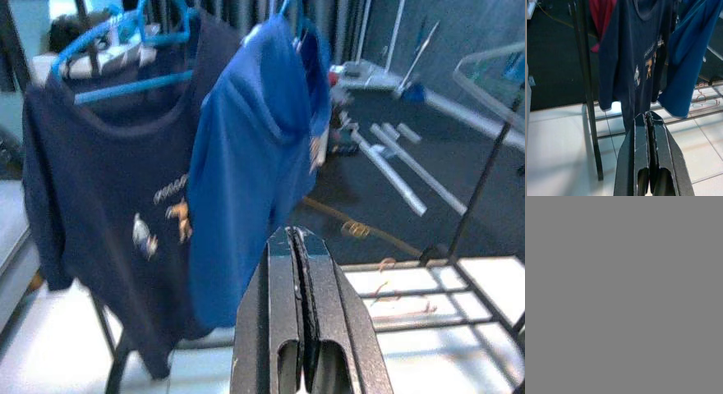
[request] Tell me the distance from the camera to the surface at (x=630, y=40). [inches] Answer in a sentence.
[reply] The camera sees the surface at (x=630, y=40) at a depth of 12.4 inches.
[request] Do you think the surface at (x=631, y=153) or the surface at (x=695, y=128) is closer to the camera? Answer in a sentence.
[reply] Checking the surface at (x=631, y=153) against the surface at (x=695, y=128), the one with less depth is the surface at (x=631, y=153).
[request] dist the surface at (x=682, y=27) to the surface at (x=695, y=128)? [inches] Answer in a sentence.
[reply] Going straight from the surface at (x=682, y=27) to the surface at (x=695, y=128) covers 30.3 inches.
